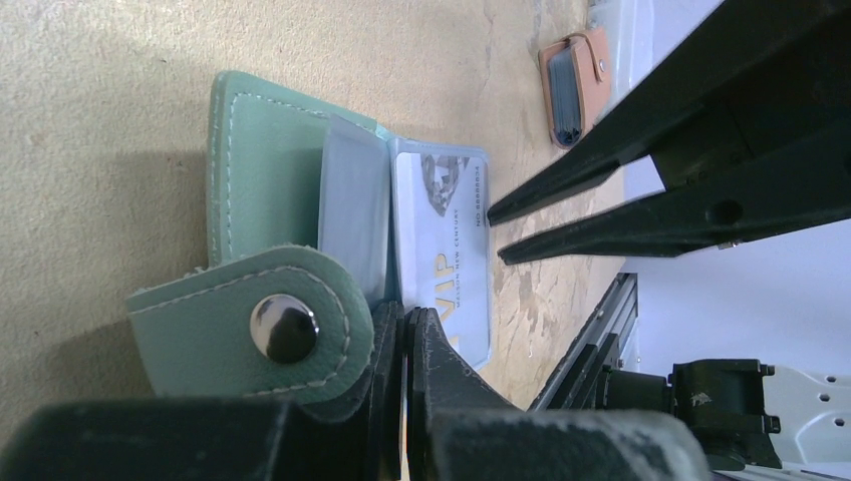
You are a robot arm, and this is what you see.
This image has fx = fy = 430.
Would a person carrying the salmon-pink wallet seen at <574, 85> over to the silver VIP credit card seen at <442, 251> have to move it toward the right or the left side of the photo? left
The salmon-pink wallet seen at <574, 85> is the target. Does the silver VIP credit card seen at <442, 251> need to go farther from the camera or closer to it to reach it? Answer with one word. farther
The salmon-pink wallet seen at <574, 85> doesn't move. Which direction in the frame, up or down, does the silver VIP credit card seen at <442, 251> have to travel to reach it? up
